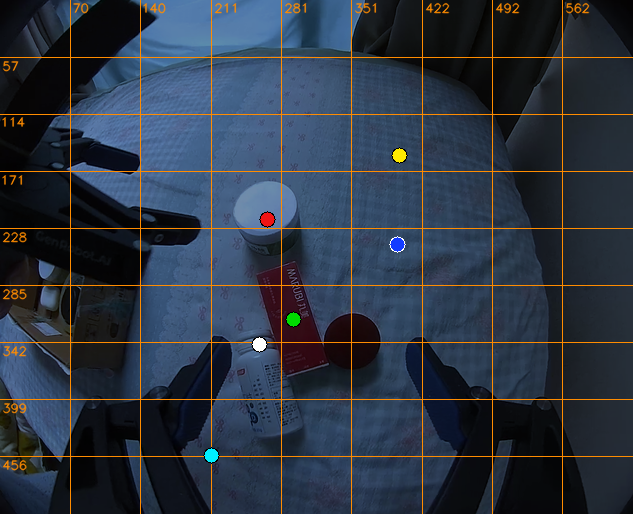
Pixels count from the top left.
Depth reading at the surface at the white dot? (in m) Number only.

0.23

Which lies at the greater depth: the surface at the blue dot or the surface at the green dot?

surface at the blue dot

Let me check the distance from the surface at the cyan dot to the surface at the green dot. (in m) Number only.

0.19

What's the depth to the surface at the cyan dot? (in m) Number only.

0.20

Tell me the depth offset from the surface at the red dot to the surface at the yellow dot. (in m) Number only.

0.09

